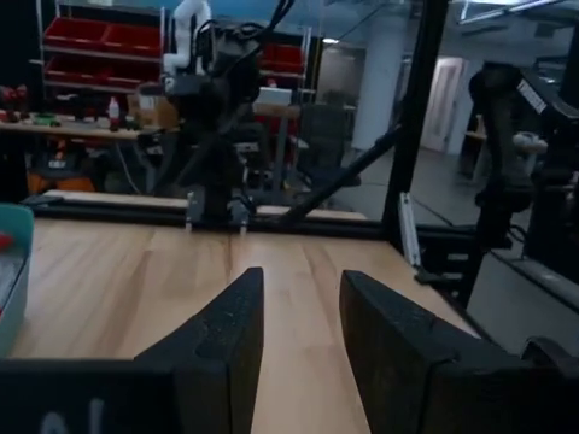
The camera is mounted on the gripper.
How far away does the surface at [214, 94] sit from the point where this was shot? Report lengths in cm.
48.6 cm

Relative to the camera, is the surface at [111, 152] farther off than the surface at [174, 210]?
Yes

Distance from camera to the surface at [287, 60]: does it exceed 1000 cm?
No

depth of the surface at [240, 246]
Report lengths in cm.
73.3 cm

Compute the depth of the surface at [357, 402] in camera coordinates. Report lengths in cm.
39.6 cm

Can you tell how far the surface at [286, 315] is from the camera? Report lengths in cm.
53.0 cm

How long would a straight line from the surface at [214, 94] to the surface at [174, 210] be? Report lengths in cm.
39.7 cm

